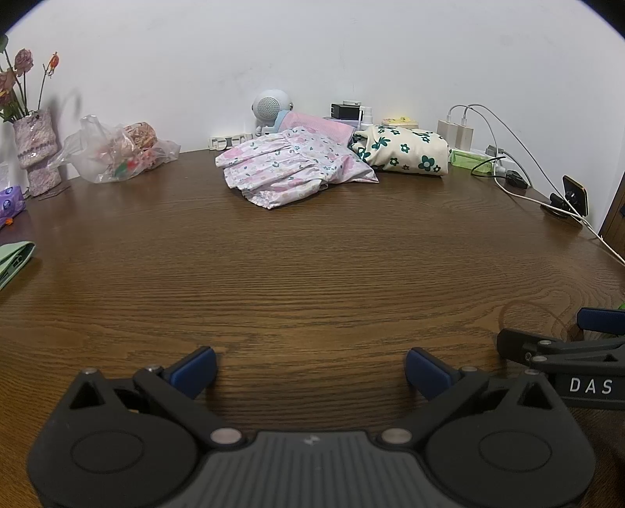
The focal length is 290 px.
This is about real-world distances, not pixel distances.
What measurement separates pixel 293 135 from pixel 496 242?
31.9 centimetres

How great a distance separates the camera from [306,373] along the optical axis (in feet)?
0.498

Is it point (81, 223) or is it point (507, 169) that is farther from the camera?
point (507, 169)

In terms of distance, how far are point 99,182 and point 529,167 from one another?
1.086 m

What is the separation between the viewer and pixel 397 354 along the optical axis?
0.162 meters

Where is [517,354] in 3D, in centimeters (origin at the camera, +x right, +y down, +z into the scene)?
(11.7, 4.1, 13.5)

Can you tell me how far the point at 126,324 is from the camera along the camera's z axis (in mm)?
171

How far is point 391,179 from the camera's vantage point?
0.404m

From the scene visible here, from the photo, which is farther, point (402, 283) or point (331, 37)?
point (331, 37)

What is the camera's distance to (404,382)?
0.482 ft

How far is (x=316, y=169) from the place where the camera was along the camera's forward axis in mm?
344

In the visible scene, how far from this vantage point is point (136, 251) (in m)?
0.245

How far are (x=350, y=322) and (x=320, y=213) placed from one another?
158 millimetres

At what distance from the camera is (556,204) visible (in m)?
0.371

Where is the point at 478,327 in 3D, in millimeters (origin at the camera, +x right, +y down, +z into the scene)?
(113, 31, 178)

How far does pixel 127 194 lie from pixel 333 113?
44.3cm

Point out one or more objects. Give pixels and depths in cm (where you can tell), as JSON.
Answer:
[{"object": "plastic bag", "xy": [117, 154], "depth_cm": 42.5}, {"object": "vase", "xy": [35, 151]}, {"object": "wooden table", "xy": [313, 274], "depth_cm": 22.1}]

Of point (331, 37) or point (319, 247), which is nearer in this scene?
point (319, 247)
